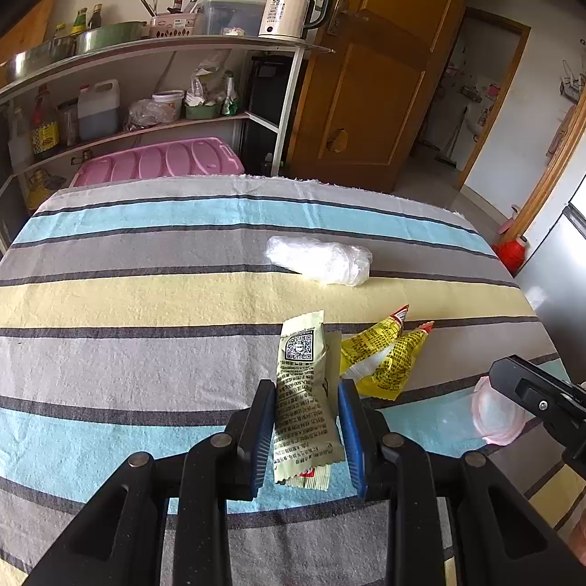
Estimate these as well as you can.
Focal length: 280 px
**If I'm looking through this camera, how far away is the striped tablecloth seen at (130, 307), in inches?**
I'd say 5.9 in.

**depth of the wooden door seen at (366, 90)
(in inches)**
I'd say 34.6 in.

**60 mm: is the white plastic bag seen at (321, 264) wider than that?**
no

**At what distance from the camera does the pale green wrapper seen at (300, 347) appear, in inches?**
5.1 in, roughly.

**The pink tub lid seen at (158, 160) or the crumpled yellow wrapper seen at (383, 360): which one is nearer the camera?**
The crumpled yellow wrapper is closest.

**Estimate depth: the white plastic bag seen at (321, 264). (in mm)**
188 mm or so.

